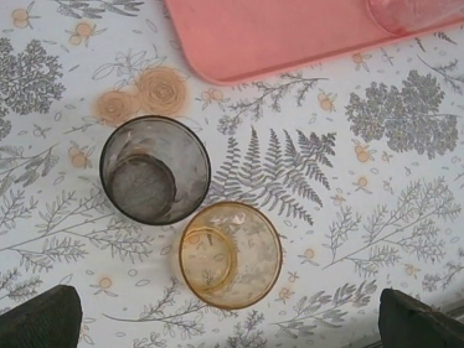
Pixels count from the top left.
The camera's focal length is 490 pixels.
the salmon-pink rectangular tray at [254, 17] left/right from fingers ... right: 2.2 centimeters
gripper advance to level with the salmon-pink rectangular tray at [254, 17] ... 34.7 centimeters
